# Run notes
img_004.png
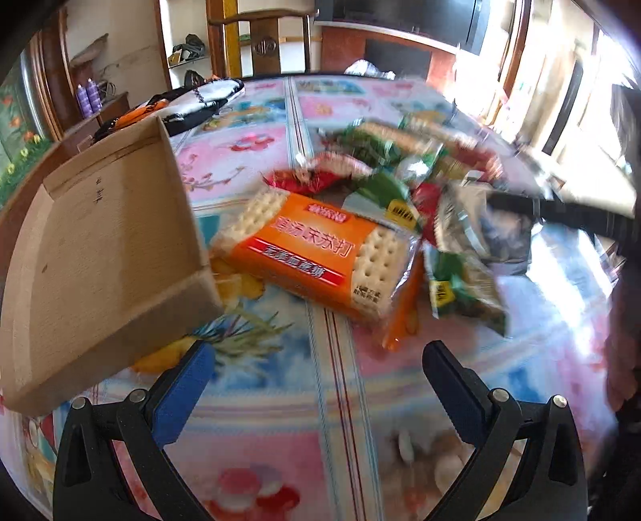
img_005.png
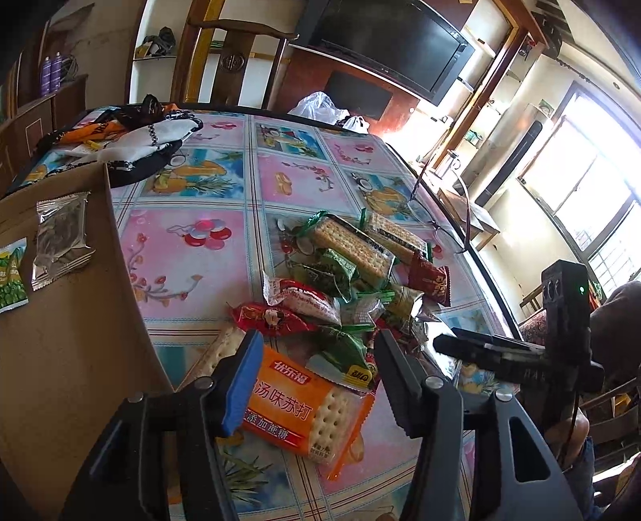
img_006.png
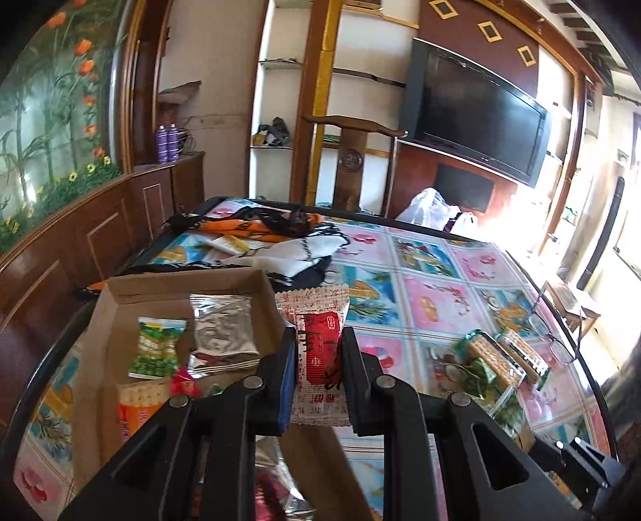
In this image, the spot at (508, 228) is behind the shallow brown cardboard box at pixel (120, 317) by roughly 54.7 in.
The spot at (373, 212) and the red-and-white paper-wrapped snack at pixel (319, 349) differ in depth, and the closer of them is the red-and-white paper-wrapped snack at pixel (319, 349).
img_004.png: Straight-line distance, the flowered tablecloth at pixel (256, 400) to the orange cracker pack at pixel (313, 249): 3.2 in.
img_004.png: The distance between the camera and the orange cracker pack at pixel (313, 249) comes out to 5.0 in.
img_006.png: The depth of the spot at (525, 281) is 15.9 in.
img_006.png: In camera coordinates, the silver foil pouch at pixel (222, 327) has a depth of 8.7 in.
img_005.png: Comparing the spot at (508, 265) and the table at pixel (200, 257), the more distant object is the spot at (508, 265).
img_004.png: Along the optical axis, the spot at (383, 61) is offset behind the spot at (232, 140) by 36.0 in.
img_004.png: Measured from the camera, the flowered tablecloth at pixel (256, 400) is 4.1 in away.
